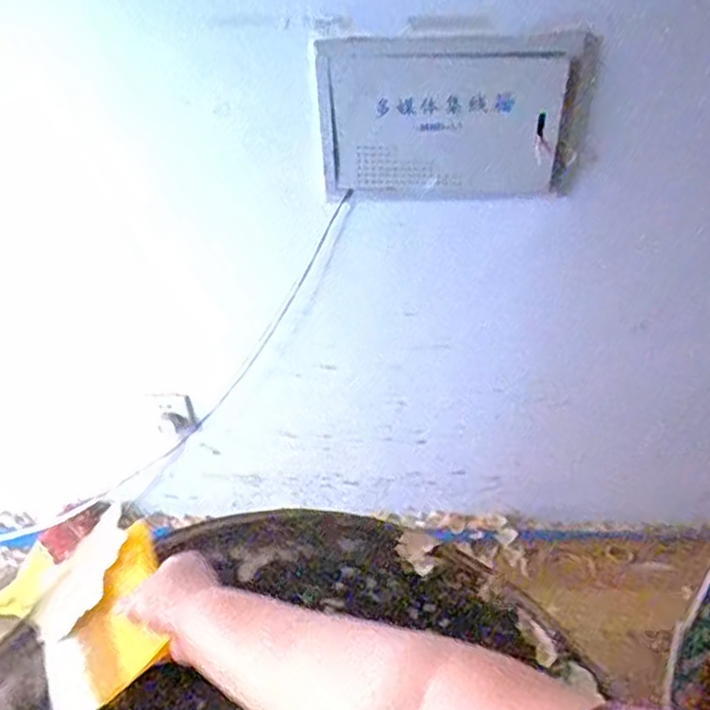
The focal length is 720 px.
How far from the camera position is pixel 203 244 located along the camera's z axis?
1.150 meters

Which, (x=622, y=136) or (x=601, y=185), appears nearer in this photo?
(x=622, y=136)

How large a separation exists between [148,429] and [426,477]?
567 millimetres

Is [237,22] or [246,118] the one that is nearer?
[237,22]

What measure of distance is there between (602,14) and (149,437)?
114.1 cm

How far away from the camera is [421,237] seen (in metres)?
1.043

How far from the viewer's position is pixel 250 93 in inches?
36.47

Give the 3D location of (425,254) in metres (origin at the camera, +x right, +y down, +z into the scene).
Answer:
(0.105, -0.150, 1.070)

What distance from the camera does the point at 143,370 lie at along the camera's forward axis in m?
1.367

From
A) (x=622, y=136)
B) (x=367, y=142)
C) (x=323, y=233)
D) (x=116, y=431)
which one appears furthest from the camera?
(x=116, y=431)

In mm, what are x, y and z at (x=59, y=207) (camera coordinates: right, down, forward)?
(-483, -242, 1171)

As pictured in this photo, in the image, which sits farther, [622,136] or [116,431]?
[116,431]

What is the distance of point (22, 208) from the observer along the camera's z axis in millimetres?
1184

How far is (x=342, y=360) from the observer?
1.222 m

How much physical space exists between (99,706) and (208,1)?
2.508ft

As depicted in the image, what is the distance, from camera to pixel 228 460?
1427mm

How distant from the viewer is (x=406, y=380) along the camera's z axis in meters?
1.245

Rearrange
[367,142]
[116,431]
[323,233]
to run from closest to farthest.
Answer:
[367,142]
[323,233]
[116,431]

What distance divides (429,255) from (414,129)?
22.3 centimetres

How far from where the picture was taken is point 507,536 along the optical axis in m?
1.494

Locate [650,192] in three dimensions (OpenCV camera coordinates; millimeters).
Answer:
(344, -190, 833)

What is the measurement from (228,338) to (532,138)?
638 millimetres
